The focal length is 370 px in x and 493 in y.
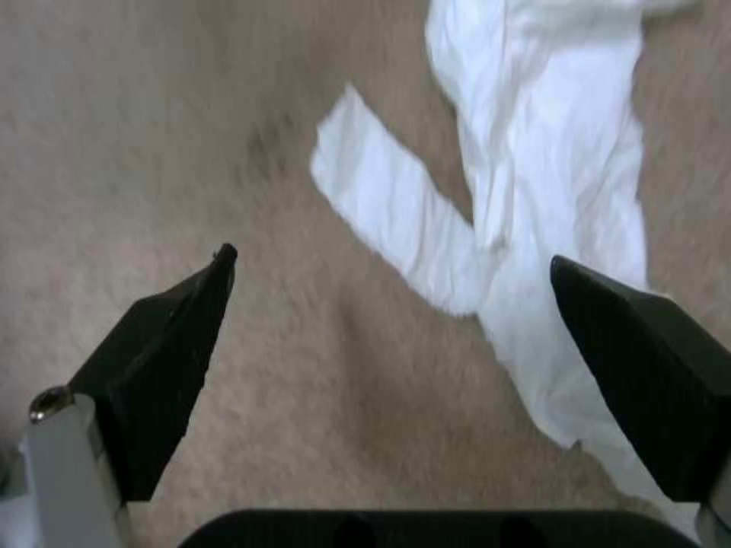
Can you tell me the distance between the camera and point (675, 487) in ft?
0.252

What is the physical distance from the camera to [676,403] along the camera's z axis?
0.245 feet

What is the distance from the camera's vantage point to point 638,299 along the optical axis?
9.0 centimetres

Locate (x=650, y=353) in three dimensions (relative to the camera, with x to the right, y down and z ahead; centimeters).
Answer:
(6.2, 1.3, 8.0)

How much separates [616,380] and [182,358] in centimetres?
10.7

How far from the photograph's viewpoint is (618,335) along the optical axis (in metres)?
0.091

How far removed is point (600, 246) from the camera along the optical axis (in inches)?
5.99

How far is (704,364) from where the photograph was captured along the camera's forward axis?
0.072 metres

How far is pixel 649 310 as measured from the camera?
86 millimetres

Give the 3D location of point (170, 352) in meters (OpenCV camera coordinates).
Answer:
(-0.043, 0.013, 0.081)

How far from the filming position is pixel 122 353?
0.246ft

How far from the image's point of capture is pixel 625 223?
0.151 m

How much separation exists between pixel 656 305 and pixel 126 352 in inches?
4.71

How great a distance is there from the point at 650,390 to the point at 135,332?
11.4cm

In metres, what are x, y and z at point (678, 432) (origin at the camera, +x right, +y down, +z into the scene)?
(0.064, 0.025, 0.075)
